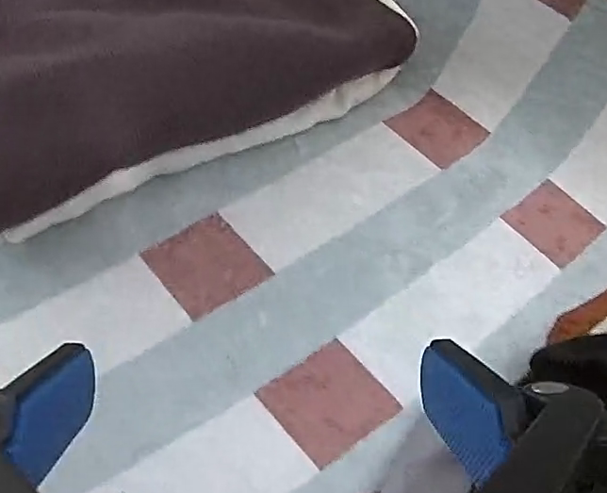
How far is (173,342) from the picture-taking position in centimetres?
45.9

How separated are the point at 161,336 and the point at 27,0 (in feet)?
0.902

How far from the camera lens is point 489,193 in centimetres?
56.6

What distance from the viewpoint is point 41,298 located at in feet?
1.543

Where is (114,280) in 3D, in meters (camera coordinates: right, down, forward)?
(-0.135, 0.025, 0.487)

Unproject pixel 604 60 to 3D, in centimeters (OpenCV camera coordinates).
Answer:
(24.9, -14.7, 51.8)

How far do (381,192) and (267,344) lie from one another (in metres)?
0.169

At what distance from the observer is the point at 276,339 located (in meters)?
0.467

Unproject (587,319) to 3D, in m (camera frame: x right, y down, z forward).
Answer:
(0.215, 0.057, 0.495)

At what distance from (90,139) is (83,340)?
13.6 cm

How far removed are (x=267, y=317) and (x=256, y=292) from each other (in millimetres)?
22

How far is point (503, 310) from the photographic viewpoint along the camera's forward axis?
499mm

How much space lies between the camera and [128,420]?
420mm

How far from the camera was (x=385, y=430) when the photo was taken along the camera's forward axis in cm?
43.0

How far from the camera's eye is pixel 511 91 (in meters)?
0.587

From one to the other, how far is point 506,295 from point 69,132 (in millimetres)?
332

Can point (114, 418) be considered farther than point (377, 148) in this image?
No

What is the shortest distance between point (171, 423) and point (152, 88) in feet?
0.724

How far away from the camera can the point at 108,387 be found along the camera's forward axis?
433 mm

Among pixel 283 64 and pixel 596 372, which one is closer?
pixel 596 372
